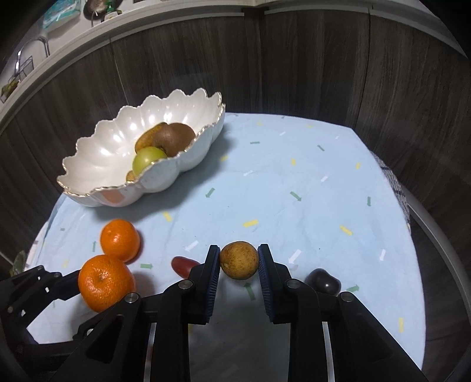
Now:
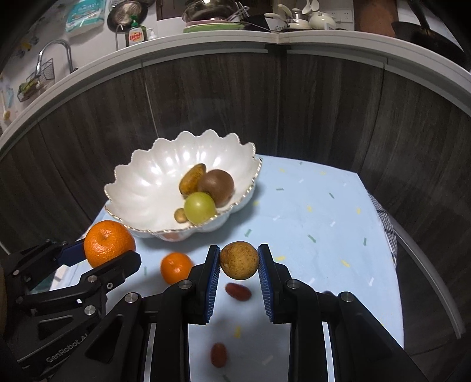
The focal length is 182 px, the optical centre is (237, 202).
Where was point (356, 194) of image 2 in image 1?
[353, 147]
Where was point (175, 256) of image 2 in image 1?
[115, 224]
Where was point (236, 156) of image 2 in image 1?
[204, 111]
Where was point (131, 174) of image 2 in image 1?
[93, 145]
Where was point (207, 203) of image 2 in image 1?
[155, 156]
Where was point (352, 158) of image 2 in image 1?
[345, 111]
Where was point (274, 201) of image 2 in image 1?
[247, 155]
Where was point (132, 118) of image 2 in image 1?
[103, 94]
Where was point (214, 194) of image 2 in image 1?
[168, 149]
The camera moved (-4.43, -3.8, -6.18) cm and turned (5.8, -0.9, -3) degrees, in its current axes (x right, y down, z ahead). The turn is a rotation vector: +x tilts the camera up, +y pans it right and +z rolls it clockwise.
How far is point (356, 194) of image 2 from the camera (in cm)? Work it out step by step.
Match in image 1: (353, 147)
Lens distortion: too large to triangulate
Depth by eye ≈ 30.7 cm
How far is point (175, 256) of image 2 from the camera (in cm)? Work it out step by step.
Match in image 1: (115, 224)
Lens distortion: too large to triangulate
Depth by eye ≈ 21.1 cm
